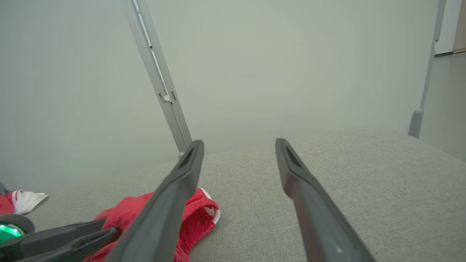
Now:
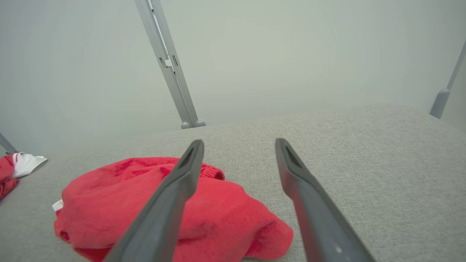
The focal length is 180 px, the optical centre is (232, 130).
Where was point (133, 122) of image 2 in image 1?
[131, 155]
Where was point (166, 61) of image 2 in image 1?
[165, 96]
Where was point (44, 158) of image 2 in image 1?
[45, 194]
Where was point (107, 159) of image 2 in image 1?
[112, 193]
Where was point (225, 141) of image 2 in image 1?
[227, 168]
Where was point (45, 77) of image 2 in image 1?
[45, 114]
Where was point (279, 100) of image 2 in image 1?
[271, 128]
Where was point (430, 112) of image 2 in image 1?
[408, 133]
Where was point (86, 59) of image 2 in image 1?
[88, 96]
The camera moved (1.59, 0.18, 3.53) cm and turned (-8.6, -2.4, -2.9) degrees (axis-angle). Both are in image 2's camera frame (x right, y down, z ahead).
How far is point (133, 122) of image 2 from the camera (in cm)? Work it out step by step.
Match in image 1: (131, 155)
Lens distortion: small
Corrected for the turn = (131, 155) rotated by (8.6, 2.4, 2.9) degrees = (141, 123)
Disparity in x = 141 - 133 = 8 px, too small to triangulate
Depth ≈ 78.3 cm
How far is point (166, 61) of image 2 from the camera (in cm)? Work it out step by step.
Match in image 1: (165, 96)
Lens distortion: small
Corrected for the turn = (165, 96) rotated by (8.6, 2.4, 2.9) degrees = (173, 64)
Disparity in x = 173 - 166 = 7 px, too small to triangulate
Depth ≈ 64.0 cm
